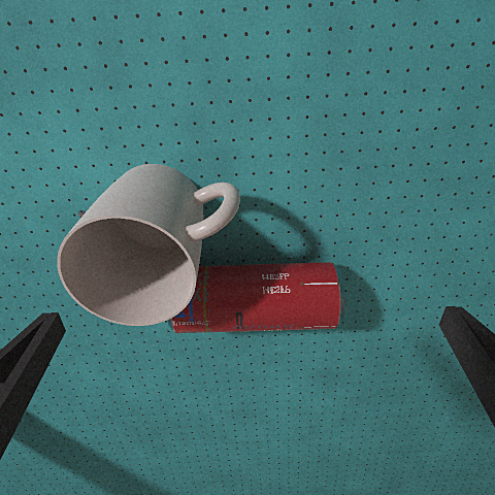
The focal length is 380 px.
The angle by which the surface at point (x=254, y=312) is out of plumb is 76°.
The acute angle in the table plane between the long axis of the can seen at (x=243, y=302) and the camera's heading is 89°.
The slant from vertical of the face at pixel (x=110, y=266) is 2°.
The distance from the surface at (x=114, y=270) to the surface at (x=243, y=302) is 0.09 metres.
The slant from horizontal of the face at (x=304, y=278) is 69°.
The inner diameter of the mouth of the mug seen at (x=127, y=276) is 0.07 metres.
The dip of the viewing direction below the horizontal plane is 58°.
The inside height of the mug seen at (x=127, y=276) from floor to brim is 0.08 metres.
